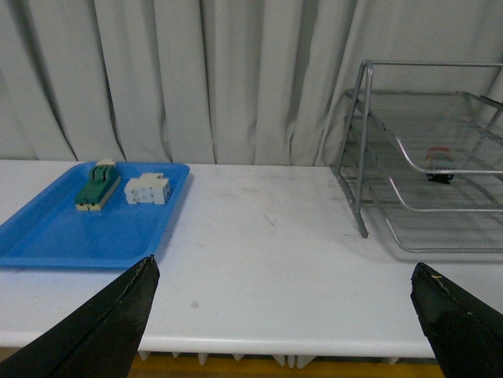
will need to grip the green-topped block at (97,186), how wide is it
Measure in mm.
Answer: 54
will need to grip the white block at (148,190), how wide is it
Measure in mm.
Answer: 83
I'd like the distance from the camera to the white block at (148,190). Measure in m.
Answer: 0.587
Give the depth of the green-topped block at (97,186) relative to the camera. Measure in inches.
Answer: 23.9
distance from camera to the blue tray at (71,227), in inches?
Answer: 21.4
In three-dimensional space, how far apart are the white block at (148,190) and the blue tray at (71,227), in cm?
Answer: 14.4
